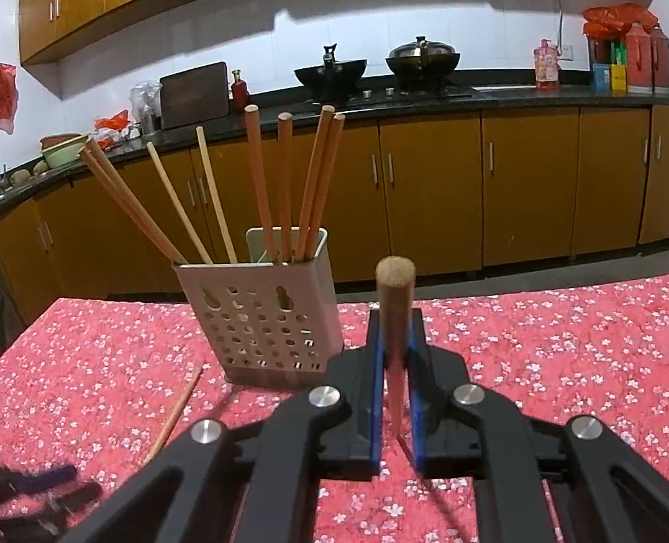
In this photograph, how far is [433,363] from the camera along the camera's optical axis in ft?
0.329

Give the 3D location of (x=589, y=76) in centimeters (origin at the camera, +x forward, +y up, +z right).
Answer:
(151.1, 103.3, 134.3)

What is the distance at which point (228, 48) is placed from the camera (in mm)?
1712

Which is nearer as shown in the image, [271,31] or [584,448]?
[584,448]

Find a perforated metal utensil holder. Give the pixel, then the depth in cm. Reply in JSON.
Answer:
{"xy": [266, 314], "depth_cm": 32.3}

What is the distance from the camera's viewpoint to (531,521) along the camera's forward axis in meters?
0.046

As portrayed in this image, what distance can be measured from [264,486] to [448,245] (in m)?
1.542

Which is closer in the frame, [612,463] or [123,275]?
[612,463]

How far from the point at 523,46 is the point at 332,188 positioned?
125.4 cm

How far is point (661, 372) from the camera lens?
0.265 metres

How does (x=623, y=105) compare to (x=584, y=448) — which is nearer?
(x=584, y=448)

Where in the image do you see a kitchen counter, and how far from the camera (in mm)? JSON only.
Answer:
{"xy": [459, 103], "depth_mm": 1222}

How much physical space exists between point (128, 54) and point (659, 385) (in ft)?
8.424

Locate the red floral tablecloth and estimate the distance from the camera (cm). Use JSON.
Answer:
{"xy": [645, 383], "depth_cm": 26.4}

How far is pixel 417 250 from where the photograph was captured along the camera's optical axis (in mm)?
1543

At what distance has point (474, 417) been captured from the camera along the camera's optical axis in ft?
0.246

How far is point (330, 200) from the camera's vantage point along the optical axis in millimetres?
1463

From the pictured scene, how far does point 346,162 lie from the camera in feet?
4.524

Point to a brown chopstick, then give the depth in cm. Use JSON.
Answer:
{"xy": [395, 302], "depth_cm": 9.5}

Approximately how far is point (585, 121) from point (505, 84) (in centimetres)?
59.5

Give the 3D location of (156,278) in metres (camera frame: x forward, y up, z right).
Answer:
(1.774, -0.057, -0.895)
